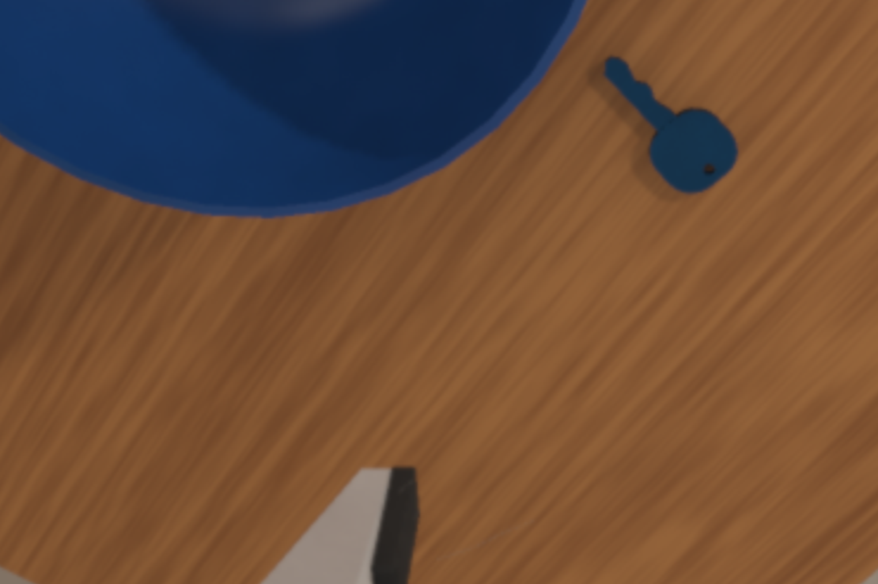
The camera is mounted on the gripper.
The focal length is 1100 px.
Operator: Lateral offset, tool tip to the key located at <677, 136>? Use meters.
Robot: right: 0.027
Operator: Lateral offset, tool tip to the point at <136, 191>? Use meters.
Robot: left: 0.126
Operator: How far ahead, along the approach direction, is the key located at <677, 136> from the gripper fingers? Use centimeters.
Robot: 26.5
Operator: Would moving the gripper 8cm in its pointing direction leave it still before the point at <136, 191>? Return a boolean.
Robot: true
